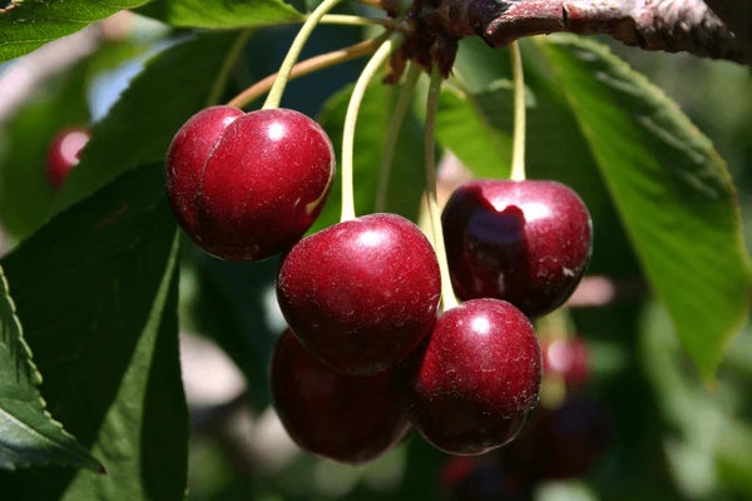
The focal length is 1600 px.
Estimate depth: the cherry stem located at [433, 188].
Answer:
The cherry stem located at [433, 188] lies at roughly 0.262 meters from the camera.
I wonder which is bigger, the cluster of cherries or the cherry stem located at [433, 188].
Answer:
Comparing the cluster of cherries and the cherry stem located at [433, 188], the one that measures more along its longest axis is the cluster of cherries.
Let's figure out how wide the cherry located at [248, 179] is.
Answer:
The physical width of the cherry located at [248, 179] comes out to 0.025 meters.
Where along the depth axis is the cherry located at [248, 179], counting from the camera?
Answer:
In this image, the depth of the cherry located at [248, 179] is roughly 0.236 meters.
What's the as-the-crow-flies distance from the cherry located at [248, 179] to the cluster of cherries located at [381, 287]?
Answer:
The distance of the cherry located at [248, 179] from the cluster of cherries located at [381, 287] is about 0.025 meters.
please estimate depth for the cluster of cherries
Answer:
The distance from the camera to the cluster of cherries is 0.234 meters.
